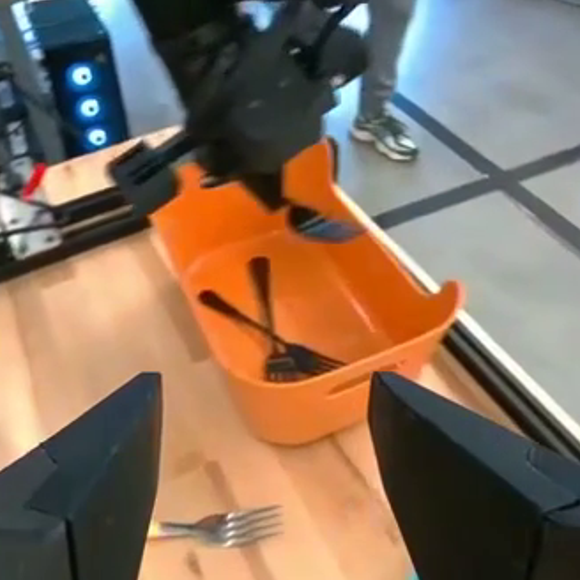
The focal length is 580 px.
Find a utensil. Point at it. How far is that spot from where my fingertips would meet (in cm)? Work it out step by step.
Where the fingertips would meet: pixel (280, 400), depth ≈ 10.9 cm
Utensil: pixel (230, 529), depth ≈ 42.6 cm
Forward = object depth - fingertip depth = 42.6 - 10.9 = 31.7 cm
Right of the fingertips ≈ -0.6 cm
Down from the fingertips ≈ 15.0 cm
Total distance = sqrt(forward^2 + right^2 + down^2) = sqrt(31.7^2 + (-0.6)^2 + 15.0^2) = 35.1 cm
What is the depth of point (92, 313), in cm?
58.6
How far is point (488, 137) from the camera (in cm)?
213.7
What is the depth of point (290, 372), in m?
0.51
